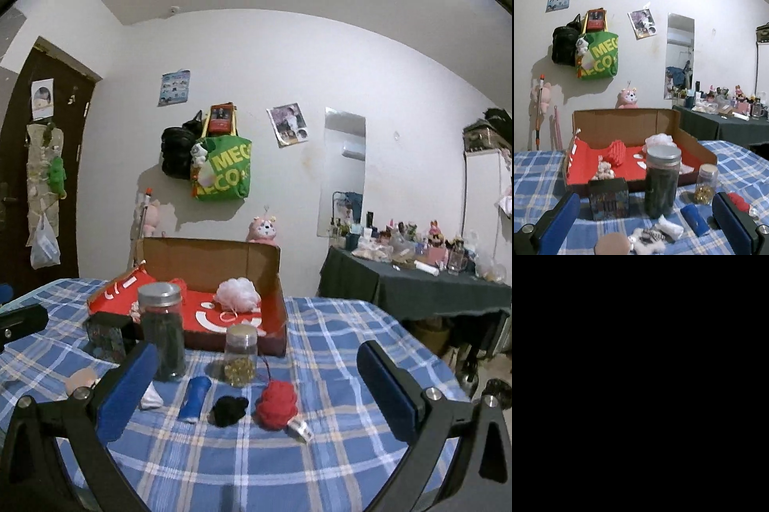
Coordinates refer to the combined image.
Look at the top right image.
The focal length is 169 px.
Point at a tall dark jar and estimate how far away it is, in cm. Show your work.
Pixel: (662, 183)
Edges: (645, 180), (677, 181)
Apparent span = √((677 − 645)² + (181 − 180)²) = 32 px
Physical span ≈ 5.4 cm
Depth = focal length × physical span ÷ apparent span = 169 × 5.4 ÷ 32 = 28.5 cm
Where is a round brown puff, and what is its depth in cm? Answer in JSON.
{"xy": [612, 248], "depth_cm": 20.7}
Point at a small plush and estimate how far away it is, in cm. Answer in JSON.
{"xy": [604, 172], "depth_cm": 37.8}
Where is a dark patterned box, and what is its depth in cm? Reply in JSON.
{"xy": [608, 199], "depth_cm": 26.2}
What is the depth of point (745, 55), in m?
1.571
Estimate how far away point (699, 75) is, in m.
1.512
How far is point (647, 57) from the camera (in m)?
1.316
